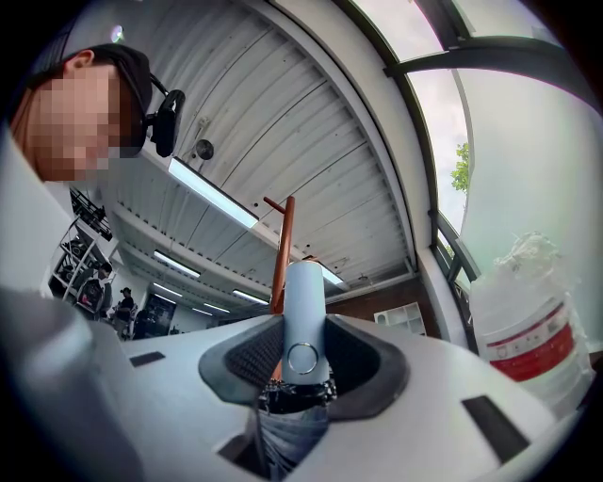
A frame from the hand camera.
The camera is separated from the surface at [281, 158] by 1.45 m.
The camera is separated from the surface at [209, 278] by 3.93 m.
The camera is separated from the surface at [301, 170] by 1.57 m.
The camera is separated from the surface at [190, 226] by 2.23 m.
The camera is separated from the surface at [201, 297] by 5.25 m.
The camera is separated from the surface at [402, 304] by 2.79 m.
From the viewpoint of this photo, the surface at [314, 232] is 2.37 m away.
